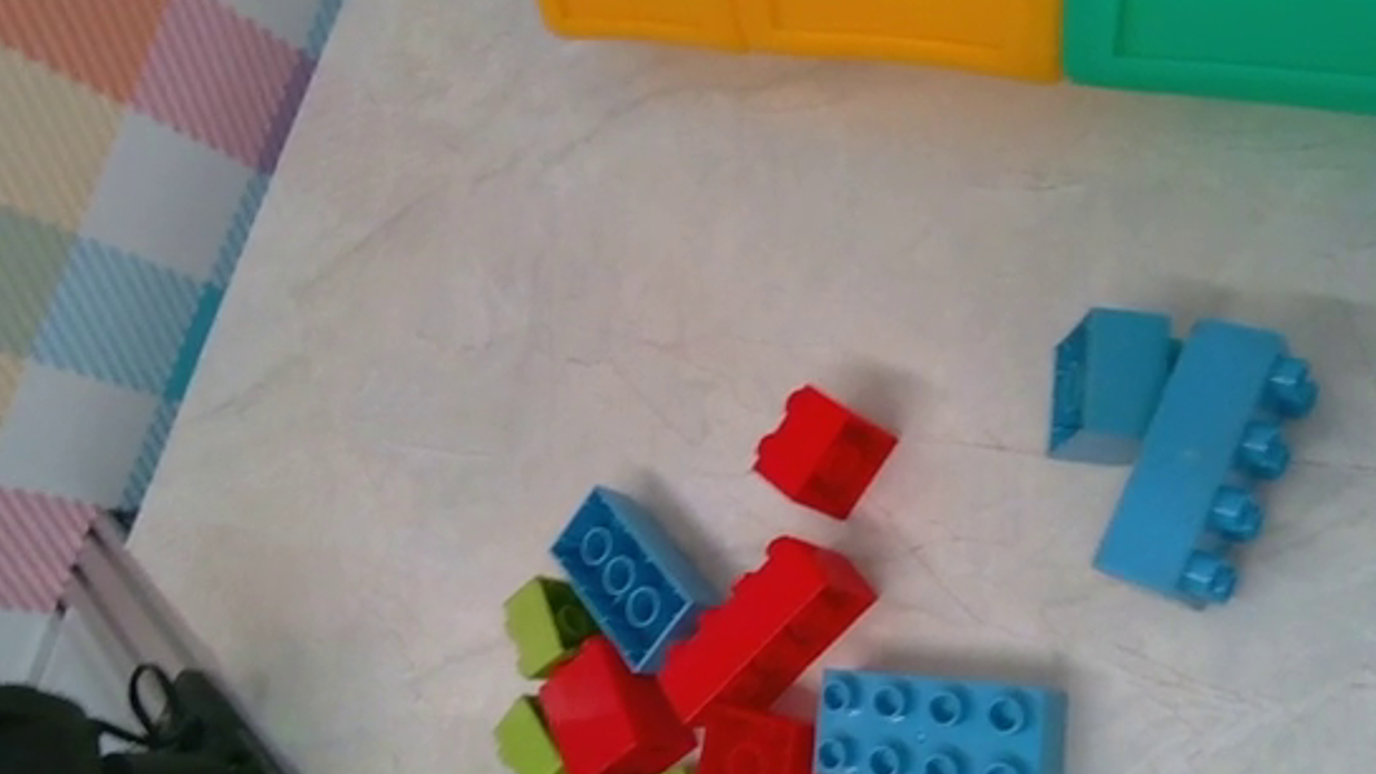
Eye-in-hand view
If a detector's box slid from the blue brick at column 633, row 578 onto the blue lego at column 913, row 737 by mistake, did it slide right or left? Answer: right
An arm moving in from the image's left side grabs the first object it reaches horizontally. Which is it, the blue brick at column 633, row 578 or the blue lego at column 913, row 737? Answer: the blue brick
